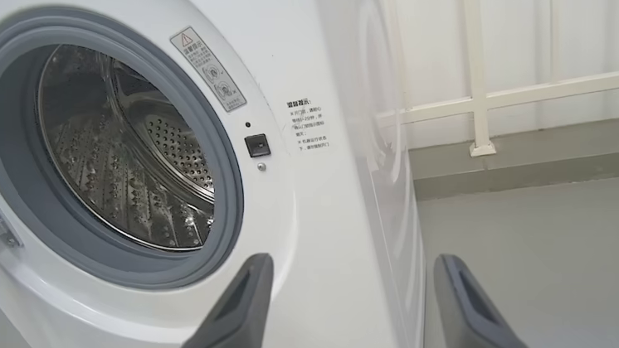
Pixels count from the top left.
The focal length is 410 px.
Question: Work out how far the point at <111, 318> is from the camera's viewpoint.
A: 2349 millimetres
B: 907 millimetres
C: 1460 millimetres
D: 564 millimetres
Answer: D

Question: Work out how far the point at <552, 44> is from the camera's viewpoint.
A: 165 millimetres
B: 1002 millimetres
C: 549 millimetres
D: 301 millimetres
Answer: B

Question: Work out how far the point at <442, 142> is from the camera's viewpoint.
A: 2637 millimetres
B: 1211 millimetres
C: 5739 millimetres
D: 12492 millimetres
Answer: B

